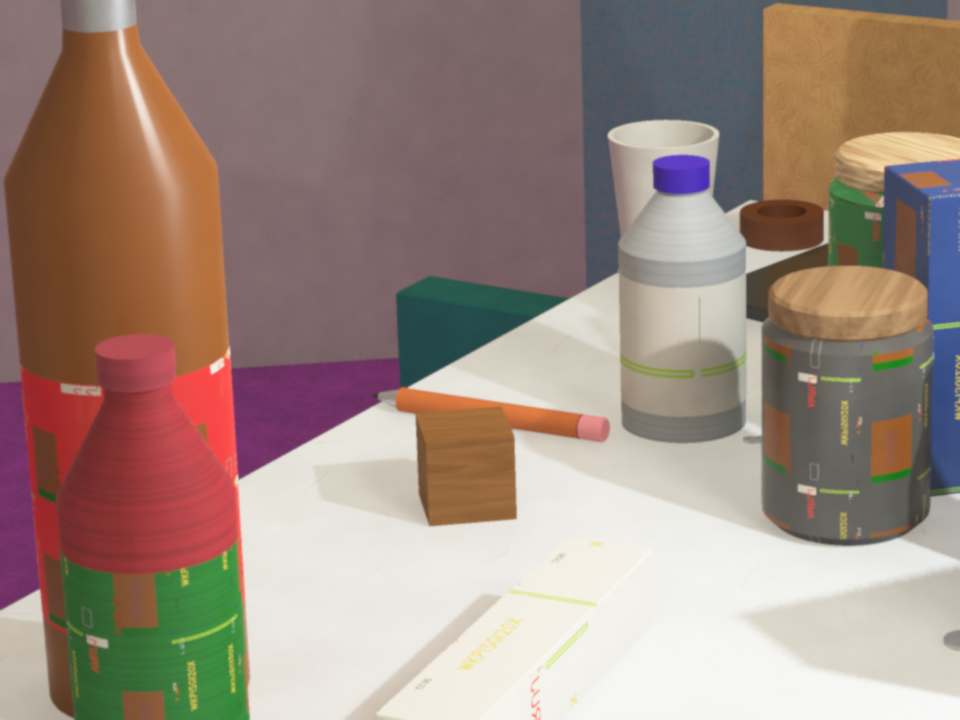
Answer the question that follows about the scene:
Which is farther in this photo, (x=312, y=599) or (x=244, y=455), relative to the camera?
(x=244, y=455)

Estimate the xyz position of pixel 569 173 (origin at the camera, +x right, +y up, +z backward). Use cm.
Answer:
(13.1, 27.3, -423.7)

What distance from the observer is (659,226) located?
1.503 m

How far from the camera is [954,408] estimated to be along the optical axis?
1.432m

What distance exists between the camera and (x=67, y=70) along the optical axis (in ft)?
3.821

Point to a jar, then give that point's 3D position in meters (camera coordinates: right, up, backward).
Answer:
(847,405), at (0.173, -0.021, -1.360)

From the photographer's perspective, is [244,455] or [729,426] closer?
[729,426]

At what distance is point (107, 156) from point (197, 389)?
10.6 cm

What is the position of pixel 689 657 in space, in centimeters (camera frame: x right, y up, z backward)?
(9.3, -13.2, -127.8)

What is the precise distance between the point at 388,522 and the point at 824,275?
0.812 feet

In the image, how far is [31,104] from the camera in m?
4.124

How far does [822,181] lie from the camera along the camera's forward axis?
6.467 ft

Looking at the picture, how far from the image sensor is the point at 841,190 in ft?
4.932

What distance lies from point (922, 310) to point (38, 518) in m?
0.432

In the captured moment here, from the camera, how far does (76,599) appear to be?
1.107 m

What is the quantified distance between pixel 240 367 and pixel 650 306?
9.227 feet

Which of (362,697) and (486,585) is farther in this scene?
(486,585)

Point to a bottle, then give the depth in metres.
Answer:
(682, 311), 1.502 metres

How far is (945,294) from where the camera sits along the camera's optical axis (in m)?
1.411
